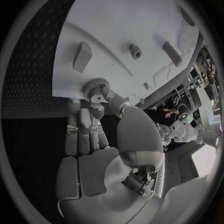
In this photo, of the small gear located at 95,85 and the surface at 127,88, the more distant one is the surface at 127,88.
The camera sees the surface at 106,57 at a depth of 0.081 m.
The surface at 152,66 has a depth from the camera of 0.114 m.
